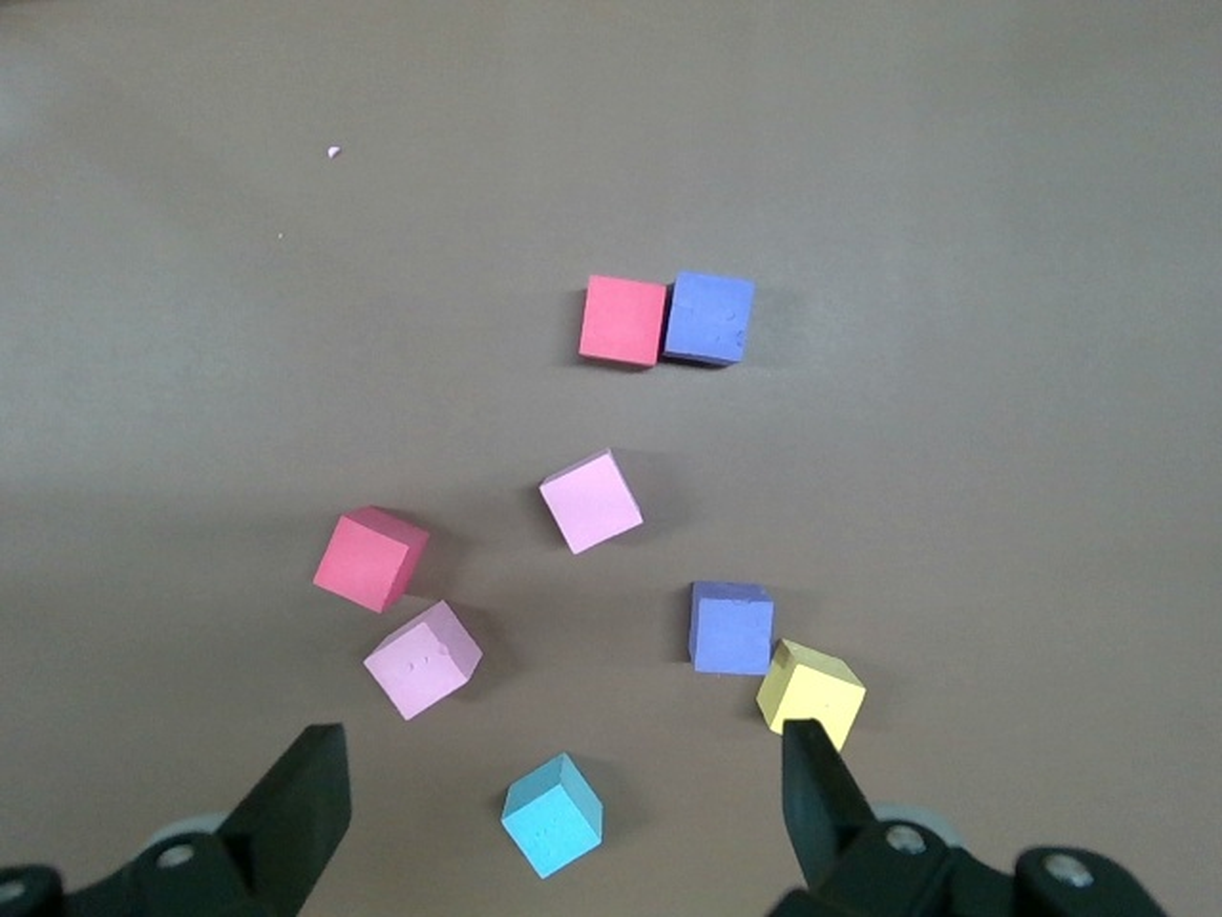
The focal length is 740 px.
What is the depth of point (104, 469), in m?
0.64
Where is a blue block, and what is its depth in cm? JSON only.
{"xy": [554, 814], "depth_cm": 59.1}
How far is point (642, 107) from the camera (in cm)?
59.8
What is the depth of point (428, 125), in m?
0.60
